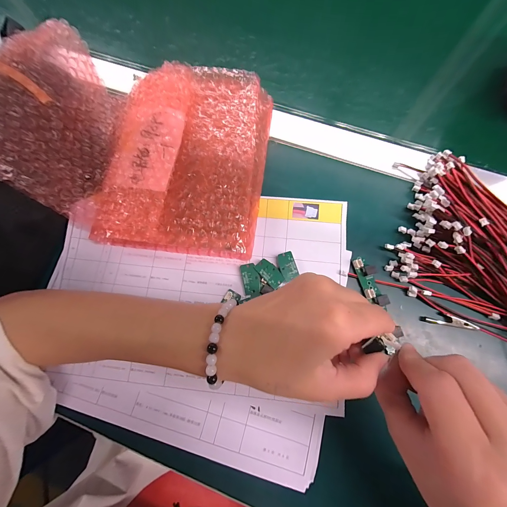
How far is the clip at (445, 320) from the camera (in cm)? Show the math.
Opposite edges: (418, 317), (479, 327)
Actual size ≈ 5.8 cm
Size in pixels = √((479 − 418)² + (327 − 317)²) = 62 px
Focal length ≈ 240 px
Distance = focal length × actual size ÷ size in pixels = 240 × 5.8 ÷ 62 = 22.5 cm
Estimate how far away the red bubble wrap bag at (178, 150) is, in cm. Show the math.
Opposite edges: (189, 66), (164, 250)
Actual size ≈ 20.3 cm
Size in pixels = √((189 − 164)² + (250 − 66)²) = 186 px
Distance = focal length × actual size ÷ size in pixels = 240 × 20.3 ÷ 186 = 26.2 cm
